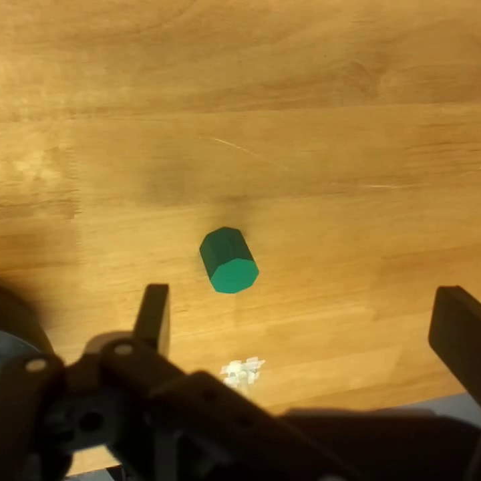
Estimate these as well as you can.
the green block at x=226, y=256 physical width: 4 centimetres
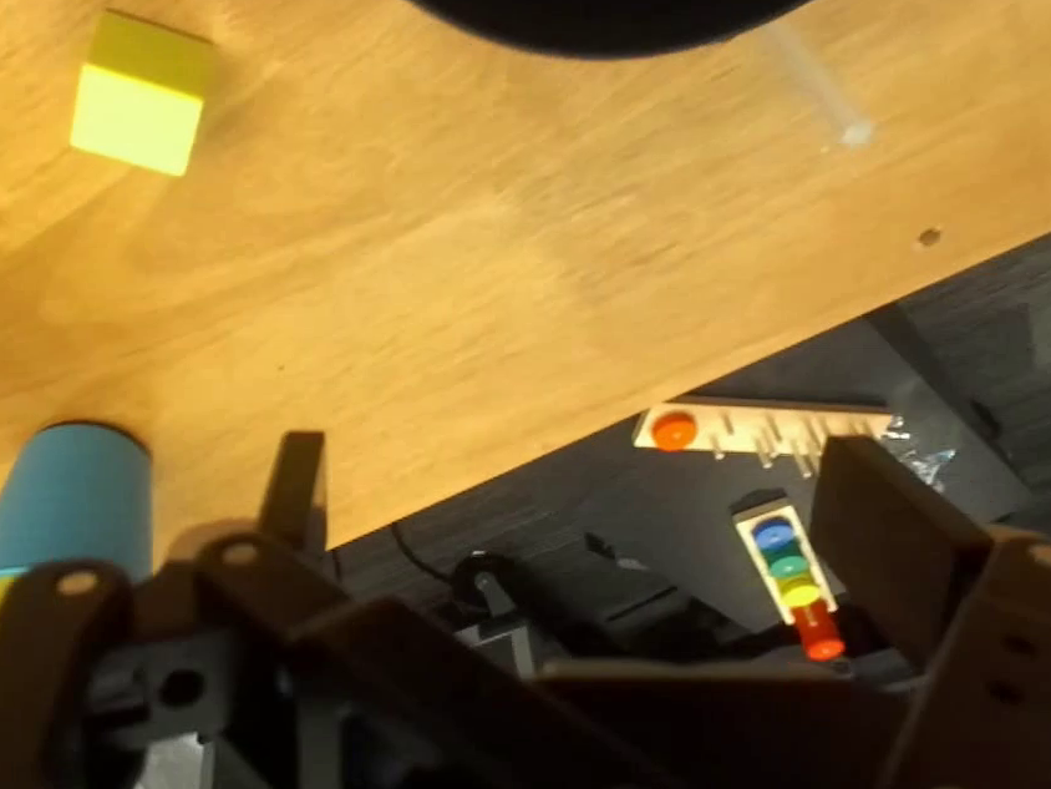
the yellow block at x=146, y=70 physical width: 3 centimetres
